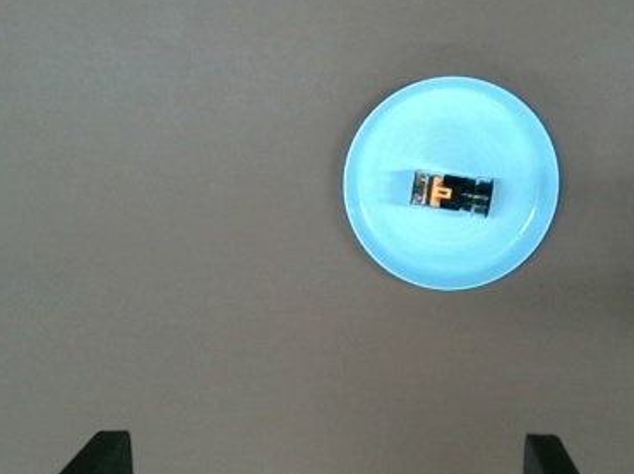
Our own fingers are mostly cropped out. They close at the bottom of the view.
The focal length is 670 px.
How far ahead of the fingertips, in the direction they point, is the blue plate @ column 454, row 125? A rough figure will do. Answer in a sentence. To be level with the blue plate @ column 454, row 125, the gripper must still advance 17in.
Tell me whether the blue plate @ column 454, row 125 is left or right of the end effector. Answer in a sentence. To bring the tool in line with the blue plate @ column 454, row 125, nudge it right.
